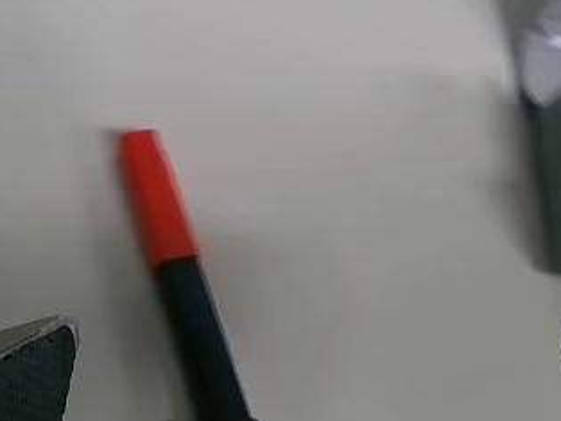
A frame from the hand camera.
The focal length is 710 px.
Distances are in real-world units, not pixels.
A straight line from pixel <106, 258> to pixel <522, 181> would be 12.6 cm long.
The estimated depth of pixel <106, 258> from the camera is 14.8 cm.
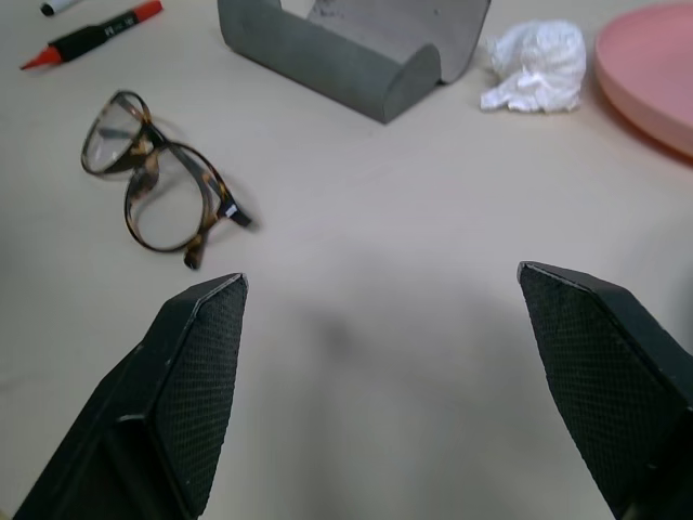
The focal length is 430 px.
A straight line from pixel <196, 419> to pixel <638, 363> would be 6.7 cm long.
The estimated depth of pixel <569, 298> from the camera is 8.0 cm.
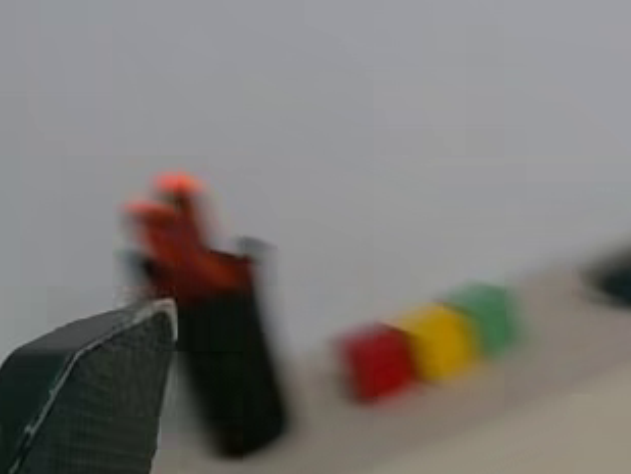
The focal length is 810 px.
A straight line from pixel <86, 423> to pixel <143, 432> would be 1.8 cm long.
The estimated depth of pixel <495, 354> from the camera is 54.5 cm.
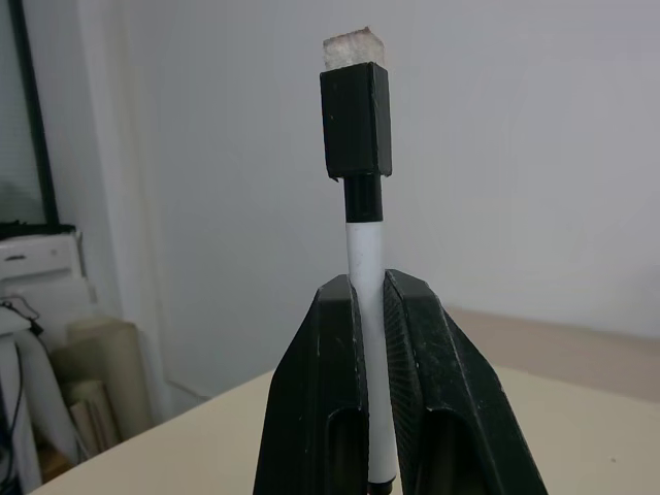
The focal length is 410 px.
A straight line from the black cap at <363, 196> to pixel <23, 317> would be 110.0 cm long.
The estimated depth of pixel <23, 317> from the camera is 91.6 cm.
